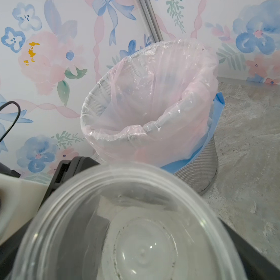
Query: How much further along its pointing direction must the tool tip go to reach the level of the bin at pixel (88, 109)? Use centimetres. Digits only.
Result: 28.5
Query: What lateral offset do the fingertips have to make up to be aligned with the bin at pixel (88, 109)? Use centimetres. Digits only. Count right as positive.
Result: -8.9
